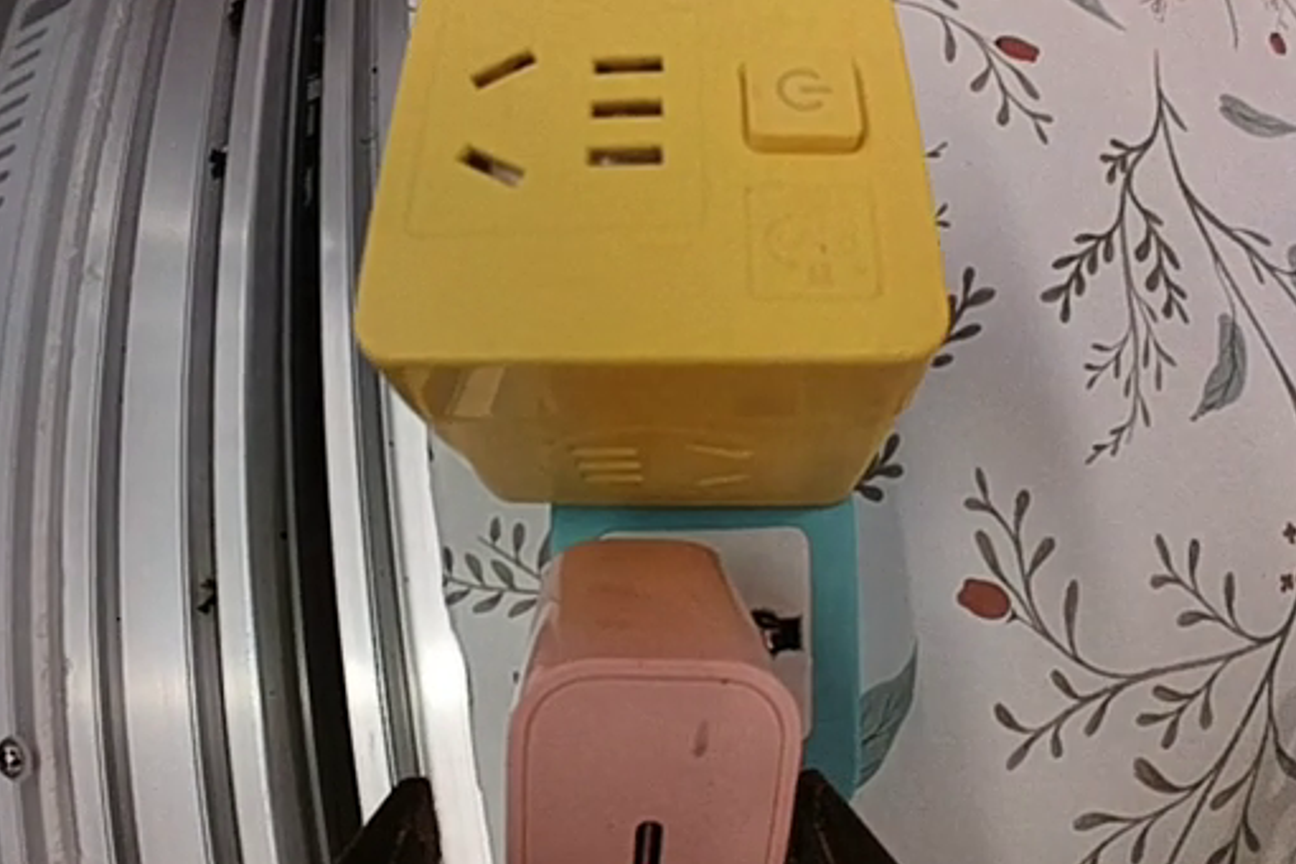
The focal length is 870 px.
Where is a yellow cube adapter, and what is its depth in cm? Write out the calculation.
Pixel: (654, 285)
Edge pixels: (372, 221), (933, 221)
Size in the image = 933 - 372 = 561 px
Actual size ≈ 5.7 cm
Depth = focal length · actual size / size in the image = 870 · 5.7 / 561 = 8.8 cm
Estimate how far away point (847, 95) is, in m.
0.086
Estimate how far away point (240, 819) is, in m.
0.158
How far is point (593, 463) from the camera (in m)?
0.108
